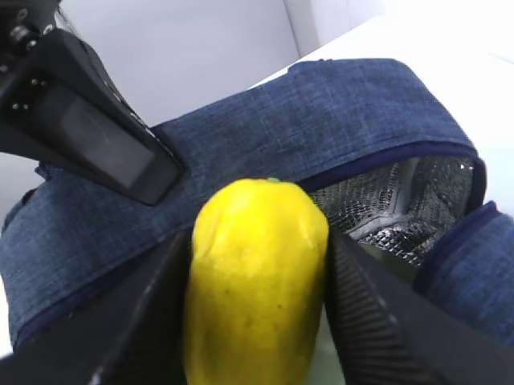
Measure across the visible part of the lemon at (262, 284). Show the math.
Actual size ≈ 3.7 cm
Endpoints: (189, 278), (323, 289)
Size in the image = √((323 − 189)² + (289 − 278)²) = 134 px
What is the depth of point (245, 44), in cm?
80.2
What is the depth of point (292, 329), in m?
0.10
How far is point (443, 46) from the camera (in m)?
0.49
